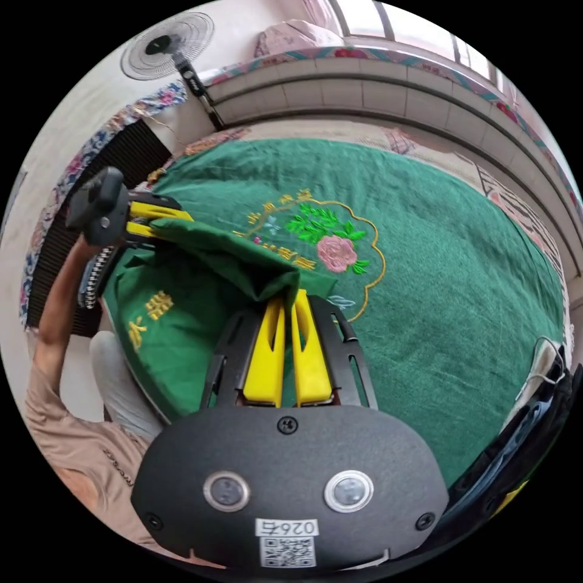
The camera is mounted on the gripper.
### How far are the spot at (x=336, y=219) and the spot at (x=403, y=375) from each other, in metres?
0.344 m

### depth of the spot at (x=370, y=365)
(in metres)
0.244 m

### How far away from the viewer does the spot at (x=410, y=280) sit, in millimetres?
281 mm

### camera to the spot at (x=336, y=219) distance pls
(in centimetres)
36.2 cm

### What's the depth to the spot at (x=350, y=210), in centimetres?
35.8 cm

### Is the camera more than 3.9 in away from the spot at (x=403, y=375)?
yep

